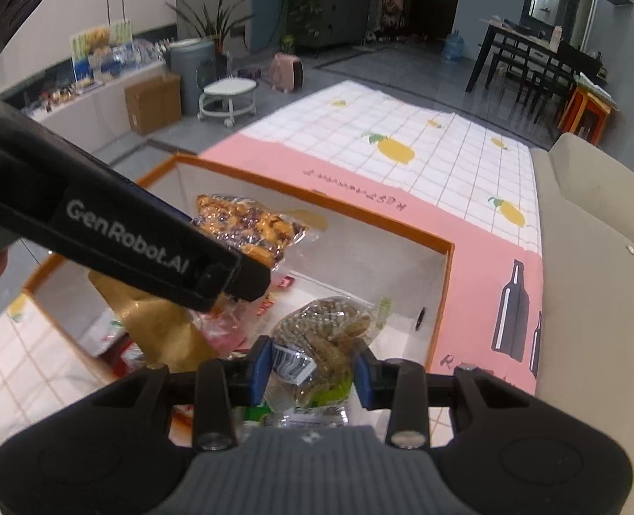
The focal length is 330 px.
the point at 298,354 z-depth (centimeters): 12.6
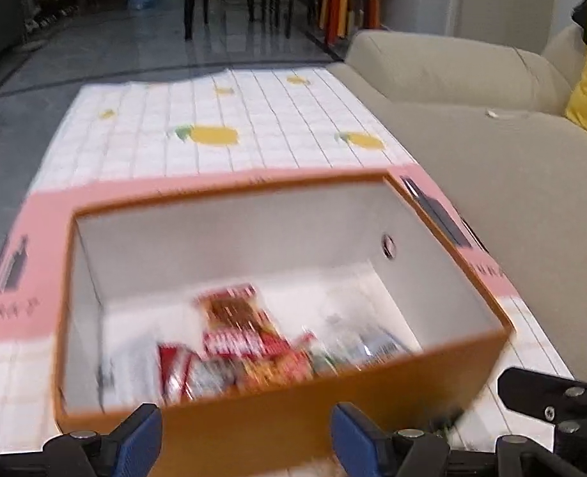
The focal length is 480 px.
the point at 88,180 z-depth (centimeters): 64.1
